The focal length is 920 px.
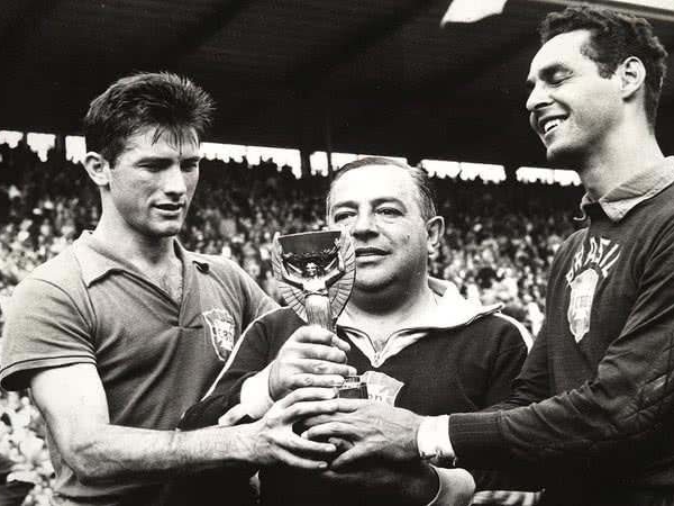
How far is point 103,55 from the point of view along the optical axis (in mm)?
6843

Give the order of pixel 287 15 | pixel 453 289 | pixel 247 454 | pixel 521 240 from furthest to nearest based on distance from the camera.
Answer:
1. pixel 521 240
2. pixel 287 15
3. pixel 453 289
4. pixel 247 454

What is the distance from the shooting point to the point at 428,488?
210 centimetres

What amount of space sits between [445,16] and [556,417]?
551 centimetres

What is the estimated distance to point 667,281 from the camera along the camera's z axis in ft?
5.82

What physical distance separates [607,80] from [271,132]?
18.4 feet

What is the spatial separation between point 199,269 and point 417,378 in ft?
2.74

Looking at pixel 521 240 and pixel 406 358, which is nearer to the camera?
pixel 406 358

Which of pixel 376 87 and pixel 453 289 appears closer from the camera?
pixel 453 289

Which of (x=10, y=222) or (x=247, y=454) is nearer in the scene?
(x=247, y=454)

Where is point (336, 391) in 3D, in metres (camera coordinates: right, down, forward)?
(0.00, 0.30, 2.01)

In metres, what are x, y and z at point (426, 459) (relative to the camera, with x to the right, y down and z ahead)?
(0.20, 0.46, 2.05)

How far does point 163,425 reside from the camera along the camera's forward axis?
7.98 feet

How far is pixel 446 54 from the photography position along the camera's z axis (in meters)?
7.51

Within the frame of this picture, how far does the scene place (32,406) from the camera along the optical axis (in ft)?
23.4

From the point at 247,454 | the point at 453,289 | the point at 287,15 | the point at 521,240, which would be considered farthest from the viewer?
the point at 521,240

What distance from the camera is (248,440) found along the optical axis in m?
2.10

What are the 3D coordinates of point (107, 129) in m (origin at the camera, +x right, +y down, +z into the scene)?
(-0.64, -0.34, 2.60)

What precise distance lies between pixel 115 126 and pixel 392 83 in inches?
212

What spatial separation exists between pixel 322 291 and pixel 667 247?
2.44ft

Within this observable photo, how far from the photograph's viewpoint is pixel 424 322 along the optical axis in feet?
7.74

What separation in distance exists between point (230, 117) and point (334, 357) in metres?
5.52

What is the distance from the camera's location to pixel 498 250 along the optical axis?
360 inches
